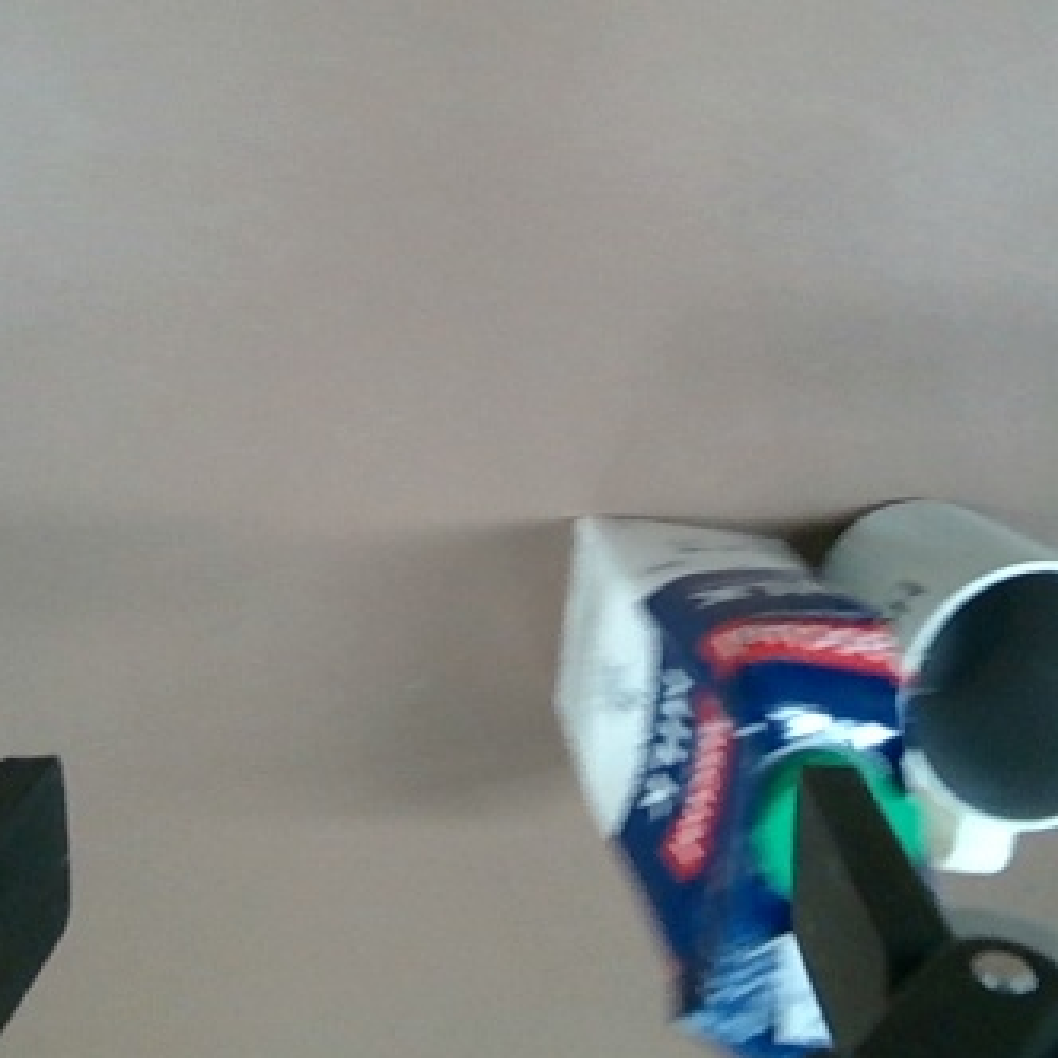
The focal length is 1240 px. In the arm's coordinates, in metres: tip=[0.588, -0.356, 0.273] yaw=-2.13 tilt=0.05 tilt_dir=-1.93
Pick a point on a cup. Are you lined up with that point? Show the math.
Cup: at (1040, 673)
Spot straight below the gripper: (439, 485)
Error right in the image ≈ 0.205 m
Error up in the image ≈ -0.067 m
Image right, in the arm's axes = (cos(yaw), sin(yaw)) = (cos(-2.13), sin(-2.13)) = (-0.531, -0.848)
Image up, in the arm's axes = (-sin(yaw), cos(yaw)) = (0.848, -0.531)
Move = error right × image right + error up × image up = 0.205 × (-0.531, -0.848) + (-0.067) × (0.848, -0.531) = (-0.166, -0.138) m
New position = tip + move = (0.588, -0.356) + (-0.166, -0.138) = (0.422, -0.494) m
Length of the move = √((-0.166)² + (-0.138)²) = 0.216 m
Lined up (within 0.02 m)? 0.216 ≥ 0.02, so no
